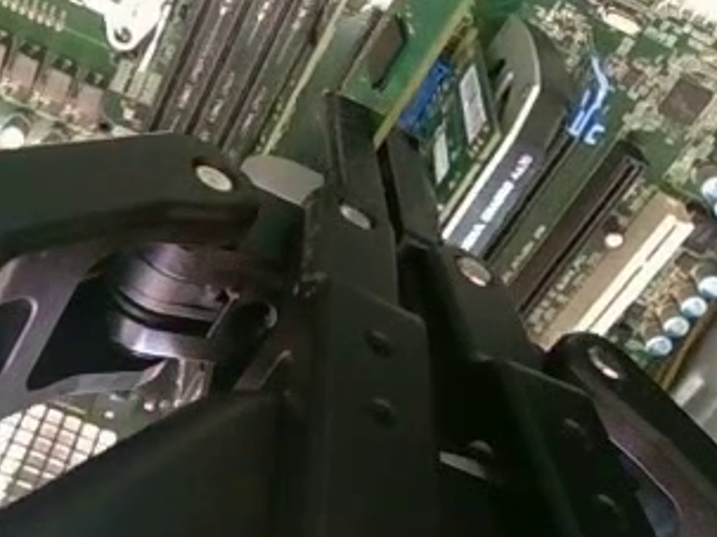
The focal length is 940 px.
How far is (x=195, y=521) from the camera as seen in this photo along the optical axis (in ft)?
0.25

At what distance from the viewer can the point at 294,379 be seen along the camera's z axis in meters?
0.09

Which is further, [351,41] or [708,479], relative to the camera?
[351,41]

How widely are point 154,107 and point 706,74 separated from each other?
16.0cm

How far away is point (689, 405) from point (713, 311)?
0.03 m

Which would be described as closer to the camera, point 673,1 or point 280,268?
point 280,268

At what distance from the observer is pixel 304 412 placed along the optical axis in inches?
3.33

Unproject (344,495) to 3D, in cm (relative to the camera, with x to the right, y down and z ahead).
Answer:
(-0.1, 1.8, 7.5)

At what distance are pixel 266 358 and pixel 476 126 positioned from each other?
0.12 m

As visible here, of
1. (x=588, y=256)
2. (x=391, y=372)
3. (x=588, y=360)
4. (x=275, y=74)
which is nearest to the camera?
(x=391, y=372)

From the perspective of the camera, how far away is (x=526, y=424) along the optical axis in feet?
0.32

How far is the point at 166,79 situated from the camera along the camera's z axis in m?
0.27

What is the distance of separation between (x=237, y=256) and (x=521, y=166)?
4.03 inches

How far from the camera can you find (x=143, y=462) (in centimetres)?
7.8

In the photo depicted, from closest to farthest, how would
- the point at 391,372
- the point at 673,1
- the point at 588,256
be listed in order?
the point at 391,372 → the point at 673,1 → the point at 588,256

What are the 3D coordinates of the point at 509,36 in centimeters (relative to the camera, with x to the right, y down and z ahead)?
(3.7, -5.7, 23.2)

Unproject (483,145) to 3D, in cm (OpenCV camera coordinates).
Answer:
(2.7, -2.7, 20.8)

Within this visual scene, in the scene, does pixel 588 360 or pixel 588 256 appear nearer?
pixel 588 360

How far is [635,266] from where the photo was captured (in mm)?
288

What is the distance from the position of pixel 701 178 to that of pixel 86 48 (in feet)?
0.61

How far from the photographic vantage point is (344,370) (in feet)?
0.29

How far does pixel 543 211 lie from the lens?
29.6 cm

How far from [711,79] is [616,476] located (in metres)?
0.20
